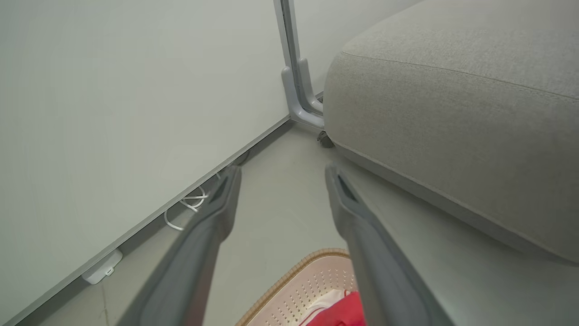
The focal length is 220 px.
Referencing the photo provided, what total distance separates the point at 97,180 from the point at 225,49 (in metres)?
0.41

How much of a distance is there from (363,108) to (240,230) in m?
0.43

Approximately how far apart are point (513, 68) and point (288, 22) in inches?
21.60

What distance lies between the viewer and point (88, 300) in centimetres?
51.0

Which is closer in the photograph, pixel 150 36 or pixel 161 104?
pixel 150 36

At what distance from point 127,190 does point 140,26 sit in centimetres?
35.4

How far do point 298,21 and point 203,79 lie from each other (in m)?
0.35

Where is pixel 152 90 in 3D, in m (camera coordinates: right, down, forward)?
(-0.293, -0.141, 0.464)

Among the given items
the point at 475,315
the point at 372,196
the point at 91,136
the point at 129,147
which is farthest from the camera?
the point at 372,196

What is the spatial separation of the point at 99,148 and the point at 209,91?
26.5 centimetres

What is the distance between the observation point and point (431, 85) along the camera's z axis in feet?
1.10

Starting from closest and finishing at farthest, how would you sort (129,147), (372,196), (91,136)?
(91,136) < (129,147) < (372,196)

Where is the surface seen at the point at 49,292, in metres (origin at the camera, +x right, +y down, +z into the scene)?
(-0.544, 0.309, 0.462)

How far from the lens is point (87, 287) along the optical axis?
0.54 meters

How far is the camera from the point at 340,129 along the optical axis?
537 millimetres

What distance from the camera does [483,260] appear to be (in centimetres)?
41.6

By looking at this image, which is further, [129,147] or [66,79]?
[129,147]

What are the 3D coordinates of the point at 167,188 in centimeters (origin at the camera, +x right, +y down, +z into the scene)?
(-32.0, 8.3, 57.3)

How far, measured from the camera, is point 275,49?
647 millimetres

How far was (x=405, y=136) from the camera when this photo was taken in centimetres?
40.3

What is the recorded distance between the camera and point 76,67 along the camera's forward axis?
0.37 metres

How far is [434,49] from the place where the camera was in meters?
0.35

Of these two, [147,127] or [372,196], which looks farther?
[372,196]
